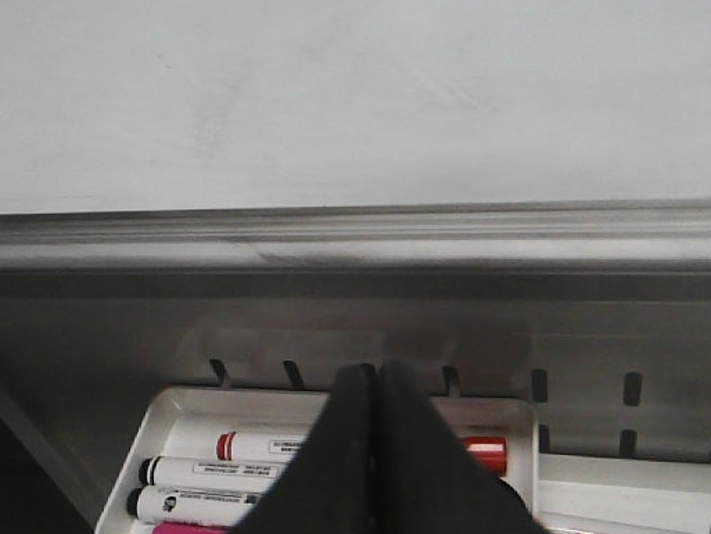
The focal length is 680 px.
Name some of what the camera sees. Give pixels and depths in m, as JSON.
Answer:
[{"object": "whiteboard", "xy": [372, 47], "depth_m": 0.217}, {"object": "white tray", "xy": [162, 445], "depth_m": 0.366}]

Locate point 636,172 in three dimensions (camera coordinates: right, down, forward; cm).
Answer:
(8.5, -2.8, 20.2)

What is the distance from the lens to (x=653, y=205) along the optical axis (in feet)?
0.656

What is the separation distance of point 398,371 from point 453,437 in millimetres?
23

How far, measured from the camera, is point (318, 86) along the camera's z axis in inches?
8.76

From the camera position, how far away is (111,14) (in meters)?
0.241

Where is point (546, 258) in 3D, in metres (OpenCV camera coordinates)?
(0.056, -0.002, 0.198)

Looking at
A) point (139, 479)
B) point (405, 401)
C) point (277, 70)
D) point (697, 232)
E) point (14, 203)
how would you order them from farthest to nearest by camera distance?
1. point (139, 479)
2. point (14, 203)
3. point (277, 70)
4. point (697, 232)
5. point (405, 401)

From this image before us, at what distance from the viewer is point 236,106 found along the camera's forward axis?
0.230 m

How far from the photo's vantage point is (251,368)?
1.203 ft

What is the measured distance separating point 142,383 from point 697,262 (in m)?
0.296

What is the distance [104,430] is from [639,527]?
0.300 m

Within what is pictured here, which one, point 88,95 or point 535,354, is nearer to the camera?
point 88,95

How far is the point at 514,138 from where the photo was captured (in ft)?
0.685

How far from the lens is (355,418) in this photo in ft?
0.308

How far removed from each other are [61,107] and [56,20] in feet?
0.104

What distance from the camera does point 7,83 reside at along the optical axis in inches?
9.99
